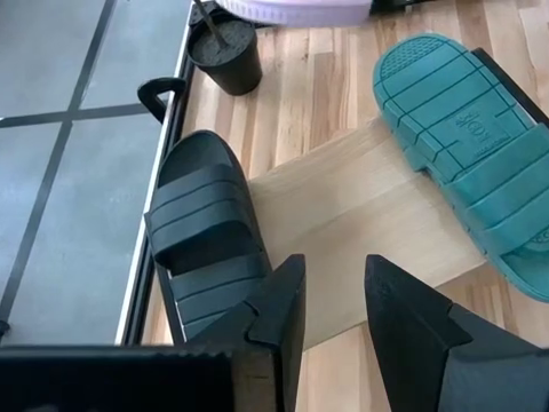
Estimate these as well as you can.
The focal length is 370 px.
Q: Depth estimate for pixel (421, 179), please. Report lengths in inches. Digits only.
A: 14.8
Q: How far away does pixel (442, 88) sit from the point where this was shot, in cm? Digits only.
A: 34.0
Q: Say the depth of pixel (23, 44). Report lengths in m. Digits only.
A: 2.630
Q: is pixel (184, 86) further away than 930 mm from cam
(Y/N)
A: N.
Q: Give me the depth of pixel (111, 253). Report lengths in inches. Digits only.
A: 68.4
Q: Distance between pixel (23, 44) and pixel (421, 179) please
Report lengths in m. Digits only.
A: 3.086
